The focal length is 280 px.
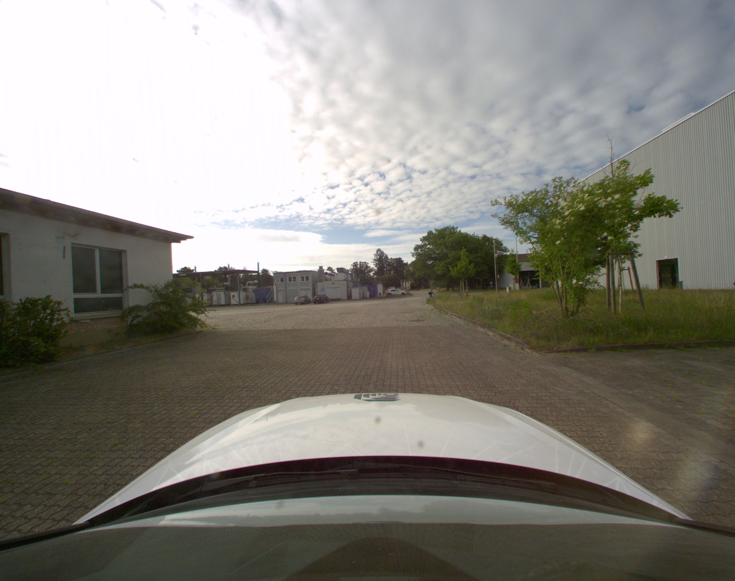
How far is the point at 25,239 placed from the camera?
7.25 metres

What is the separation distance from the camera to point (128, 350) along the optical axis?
26.4 feet

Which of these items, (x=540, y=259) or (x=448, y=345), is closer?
(x=448, y=345)

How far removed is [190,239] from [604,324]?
15.1 meters

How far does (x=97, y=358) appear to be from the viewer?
7107 millimetres

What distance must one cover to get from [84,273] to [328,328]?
8035 mm

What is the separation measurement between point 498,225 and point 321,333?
703cm

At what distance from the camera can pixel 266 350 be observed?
742 cm

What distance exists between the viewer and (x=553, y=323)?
22.3 feet

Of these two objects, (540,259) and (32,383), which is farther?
(540,259)

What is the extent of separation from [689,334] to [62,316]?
52.0ft

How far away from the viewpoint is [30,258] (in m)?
7.33

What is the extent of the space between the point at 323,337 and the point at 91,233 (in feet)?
26.6

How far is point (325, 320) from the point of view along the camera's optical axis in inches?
584

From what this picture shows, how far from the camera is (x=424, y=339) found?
7.98 m

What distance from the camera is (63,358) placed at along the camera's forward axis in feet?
22.1

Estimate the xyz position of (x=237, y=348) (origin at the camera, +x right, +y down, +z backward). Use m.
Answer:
(-3.86, 1.67, -7.84)

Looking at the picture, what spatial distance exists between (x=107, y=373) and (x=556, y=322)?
33.0 feet

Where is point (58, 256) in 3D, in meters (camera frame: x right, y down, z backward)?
(-9.06, -0.94, -7.94)

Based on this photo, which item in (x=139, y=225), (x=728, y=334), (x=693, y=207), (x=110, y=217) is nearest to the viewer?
(x=728, y=334)

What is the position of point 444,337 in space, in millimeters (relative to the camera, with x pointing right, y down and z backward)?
(2135, 1435, -8183)

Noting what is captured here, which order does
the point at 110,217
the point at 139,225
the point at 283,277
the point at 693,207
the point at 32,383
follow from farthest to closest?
1. the point at 283,277
2. the point at 693,207
3. the point at 139,225
4. the point at 110,217
5. the point at 32,383

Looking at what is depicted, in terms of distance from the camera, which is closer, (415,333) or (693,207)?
(415,333)
